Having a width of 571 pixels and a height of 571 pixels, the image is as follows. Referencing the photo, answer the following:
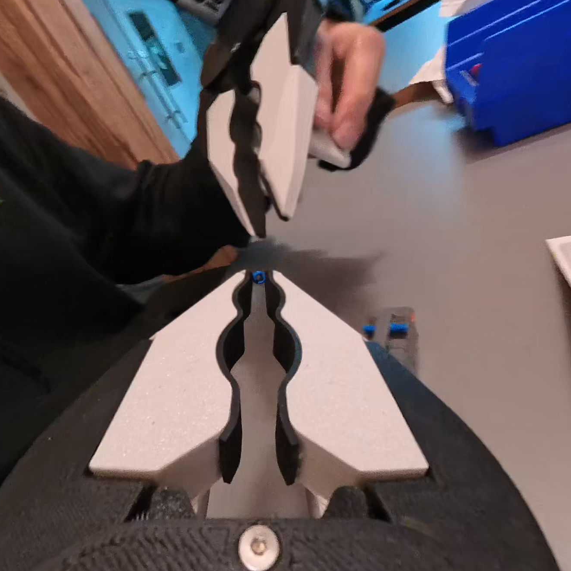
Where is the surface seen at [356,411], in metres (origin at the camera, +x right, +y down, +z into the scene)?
(0.015, 0.027, 0.075)

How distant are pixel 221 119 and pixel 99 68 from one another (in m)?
0.777

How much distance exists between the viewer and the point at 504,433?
0.167 metres

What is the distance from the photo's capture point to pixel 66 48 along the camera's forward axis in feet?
2.283

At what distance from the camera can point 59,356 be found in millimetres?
287

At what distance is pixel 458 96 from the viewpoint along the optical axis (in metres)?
0.430

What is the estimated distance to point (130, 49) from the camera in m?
3.833

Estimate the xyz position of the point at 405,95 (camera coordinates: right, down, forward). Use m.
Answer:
(0.208, -0.333, 0.663)

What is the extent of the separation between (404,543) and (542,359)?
18.0cm

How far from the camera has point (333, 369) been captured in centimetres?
8.5

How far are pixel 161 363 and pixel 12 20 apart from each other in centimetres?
91.5

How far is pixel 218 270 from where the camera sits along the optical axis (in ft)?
1.678

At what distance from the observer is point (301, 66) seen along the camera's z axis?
157mm

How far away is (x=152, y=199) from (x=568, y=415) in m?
0.394

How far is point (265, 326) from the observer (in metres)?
0.314

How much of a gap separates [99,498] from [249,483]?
6.45 inches

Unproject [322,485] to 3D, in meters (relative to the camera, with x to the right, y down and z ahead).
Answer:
(0.007, 0.041, 0.069)
